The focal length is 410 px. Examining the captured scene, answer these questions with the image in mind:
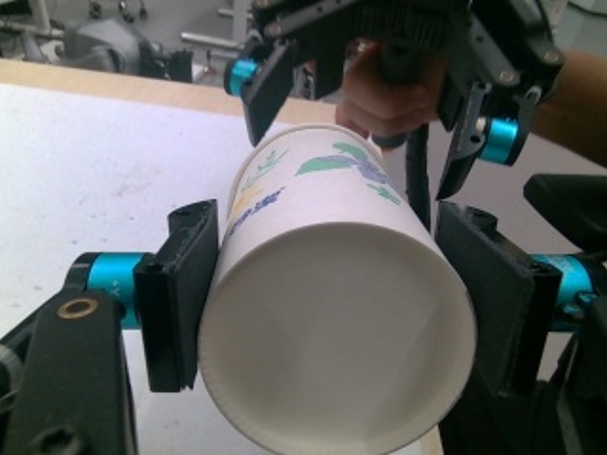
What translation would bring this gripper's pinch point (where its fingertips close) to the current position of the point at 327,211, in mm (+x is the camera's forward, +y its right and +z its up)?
(-36, -1, 10)

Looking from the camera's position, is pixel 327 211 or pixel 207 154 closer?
pixel 327 211

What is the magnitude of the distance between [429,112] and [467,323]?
0.185m

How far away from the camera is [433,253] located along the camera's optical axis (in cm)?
7.7

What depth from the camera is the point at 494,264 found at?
0.272 feet

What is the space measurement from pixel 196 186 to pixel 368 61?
180 mm

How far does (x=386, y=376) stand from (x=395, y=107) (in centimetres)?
17.8

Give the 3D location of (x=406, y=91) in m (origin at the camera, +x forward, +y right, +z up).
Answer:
(0.227, 0.056, 0.074)

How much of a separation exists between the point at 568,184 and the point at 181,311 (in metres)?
0.347

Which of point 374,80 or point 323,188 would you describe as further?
point 374,80

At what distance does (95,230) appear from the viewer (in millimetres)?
288

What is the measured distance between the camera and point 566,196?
0.318m

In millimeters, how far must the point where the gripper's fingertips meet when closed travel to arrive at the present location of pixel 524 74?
116

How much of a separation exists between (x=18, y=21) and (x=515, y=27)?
2.902 meters

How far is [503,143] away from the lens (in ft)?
0.479

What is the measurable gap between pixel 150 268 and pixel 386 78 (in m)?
0.192

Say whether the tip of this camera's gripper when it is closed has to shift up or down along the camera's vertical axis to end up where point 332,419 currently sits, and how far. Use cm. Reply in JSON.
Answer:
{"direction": "down", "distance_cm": 3.2}

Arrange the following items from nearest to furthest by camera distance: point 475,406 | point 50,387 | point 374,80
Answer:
point 50,387, point 374,80, point 475,406

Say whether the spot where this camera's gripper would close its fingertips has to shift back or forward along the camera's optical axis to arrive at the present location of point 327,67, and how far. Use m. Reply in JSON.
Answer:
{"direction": "forward", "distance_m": 0.086}

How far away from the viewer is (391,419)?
0.275 ft

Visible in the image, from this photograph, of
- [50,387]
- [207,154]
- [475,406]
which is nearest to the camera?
[50,387]

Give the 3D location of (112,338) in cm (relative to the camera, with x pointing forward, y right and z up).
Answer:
(6.3, -3.0, -1.7)

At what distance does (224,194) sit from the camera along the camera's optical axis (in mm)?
341

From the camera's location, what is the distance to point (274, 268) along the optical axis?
0.250 ft

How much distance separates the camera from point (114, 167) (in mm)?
349

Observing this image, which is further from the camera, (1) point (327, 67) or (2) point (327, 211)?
(1) point (327, 67)

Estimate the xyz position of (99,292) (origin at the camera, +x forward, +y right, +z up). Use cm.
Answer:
(7.3, -3.7, -1.2)
